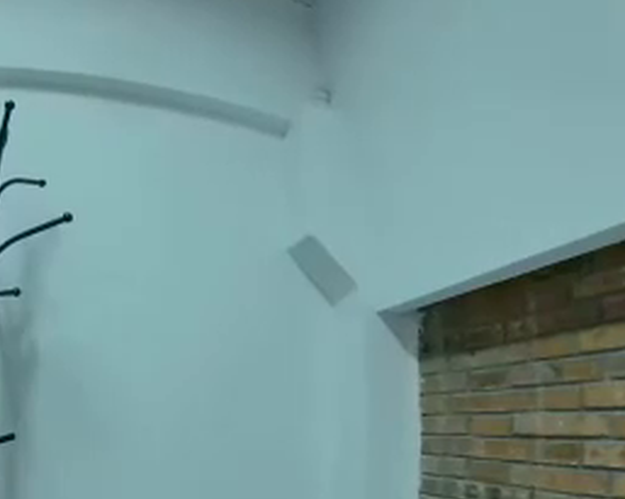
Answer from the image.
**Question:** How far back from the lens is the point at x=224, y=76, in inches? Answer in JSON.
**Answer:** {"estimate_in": 52.1}

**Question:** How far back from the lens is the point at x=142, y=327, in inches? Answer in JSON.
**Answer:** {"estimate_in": 34.4}

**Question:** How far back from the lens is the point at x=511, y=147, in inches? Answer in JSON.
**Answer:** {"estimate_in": 33.3}

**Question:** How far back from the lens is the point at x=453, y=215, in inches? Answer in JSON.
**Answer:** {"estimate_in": 37.3}

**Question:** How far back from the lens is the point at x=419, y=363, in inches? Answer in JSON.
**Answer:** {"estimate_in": 43.7}

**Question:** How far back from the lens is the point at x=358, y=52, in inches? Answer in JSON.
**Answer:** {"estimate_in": 56.4}

